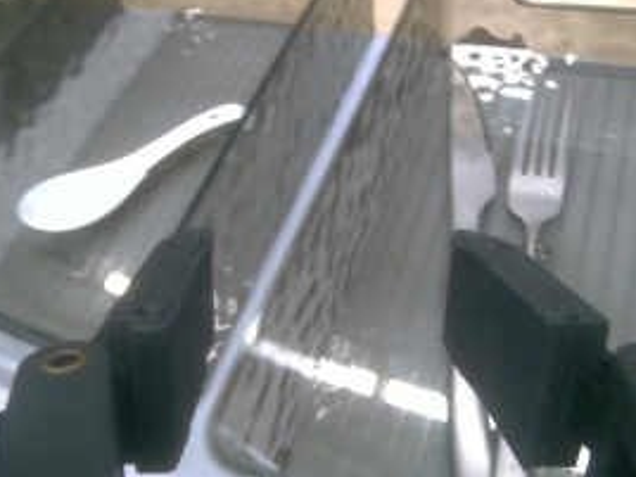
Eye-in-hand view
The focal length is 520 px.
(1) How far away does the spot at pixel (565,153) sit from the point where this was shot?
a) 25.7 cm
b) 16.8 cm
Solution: a) 25.7 cm
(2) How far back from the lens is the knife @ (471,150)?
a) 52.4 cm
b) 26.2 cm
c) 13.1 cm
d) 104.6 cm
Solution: b) 26.2 cm
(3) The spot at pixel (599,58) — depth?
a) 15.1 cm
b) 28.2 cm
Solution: b) 28.2 cm
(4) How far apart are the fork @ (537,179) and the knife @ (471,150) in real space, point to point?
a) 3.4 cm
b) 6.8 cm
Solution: a) 3.4 cm
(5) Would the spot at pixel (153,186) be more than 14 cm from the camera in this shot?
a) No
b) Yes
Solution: b) Yes
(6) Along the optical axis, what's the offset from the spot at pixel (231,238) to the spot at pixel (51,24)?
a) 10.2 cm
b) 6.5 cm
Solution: b) 6.5 cm
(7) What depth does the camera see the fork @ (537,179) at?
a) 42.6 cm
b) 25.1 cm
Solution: b) 25.1 cm
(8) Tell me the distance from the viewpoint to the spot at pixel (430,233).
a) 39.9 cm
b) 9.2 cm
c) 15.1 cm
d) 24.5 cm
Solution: d) 24.5 cm
